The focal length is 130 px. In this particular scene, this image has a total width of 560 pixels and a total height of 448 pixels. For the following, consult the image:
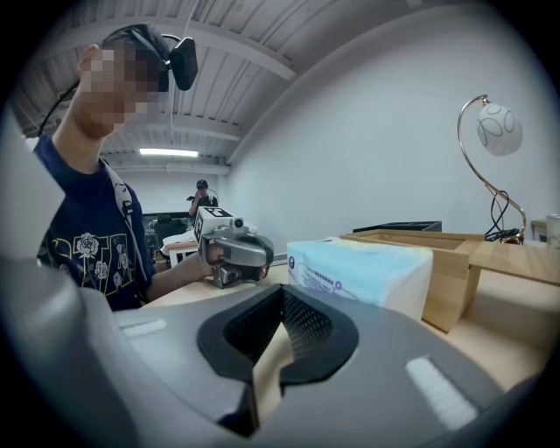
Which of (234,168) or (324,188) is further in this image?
(234,168)

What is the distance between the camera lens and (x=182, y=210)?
119.87 inches

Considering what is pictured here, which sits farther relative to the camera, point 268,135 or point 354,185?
point 268,135

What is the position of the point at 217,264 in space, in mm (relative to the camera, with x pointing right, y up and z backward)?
(-112, -76, -218)

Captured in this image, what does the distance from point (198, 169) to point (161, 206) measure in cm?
136.2

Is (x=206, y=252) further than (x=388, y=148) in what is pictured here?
No

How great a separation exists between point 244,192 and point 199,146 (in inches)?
71.14

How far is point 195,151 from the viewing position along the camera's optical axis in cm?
215.7

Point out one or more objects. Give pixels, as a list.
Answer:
- pack [364, 268]

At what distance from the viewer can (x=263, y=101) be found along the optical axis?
5.514 ft

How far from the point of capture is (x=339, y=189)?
3.514 feet

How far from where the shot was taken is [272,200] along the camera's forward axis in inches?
72.41

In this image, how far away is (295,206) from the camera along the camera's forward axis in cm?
151.0

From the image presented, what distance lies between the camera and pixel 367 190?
0.891m

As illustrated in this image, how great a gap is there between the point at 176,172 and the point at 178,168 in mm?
460

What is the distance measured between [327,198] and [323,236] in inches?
14.68

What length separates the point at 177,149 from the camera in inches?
77.41

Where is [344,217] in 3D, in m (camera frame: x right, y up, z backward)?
(0.549, 0.039, -1.065)
